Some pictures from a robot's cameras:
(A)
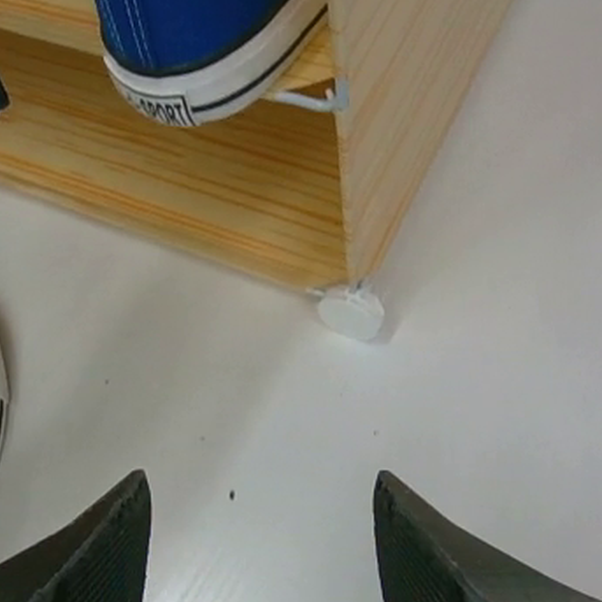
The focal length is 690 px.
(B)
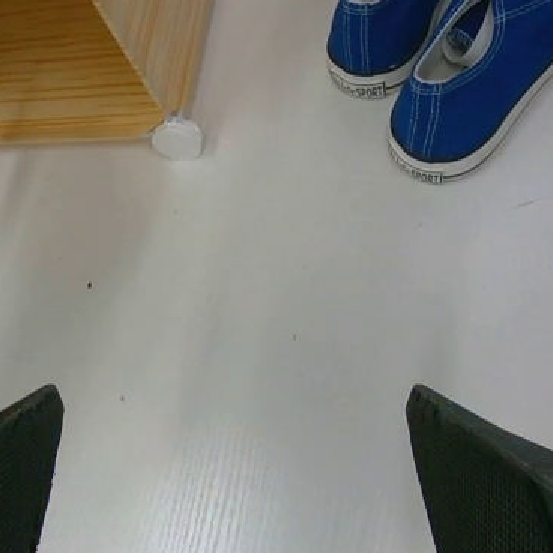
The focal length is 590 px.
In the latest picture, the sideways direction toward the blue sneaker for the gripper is right.
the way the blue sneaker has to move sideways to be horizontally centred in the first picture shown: right.
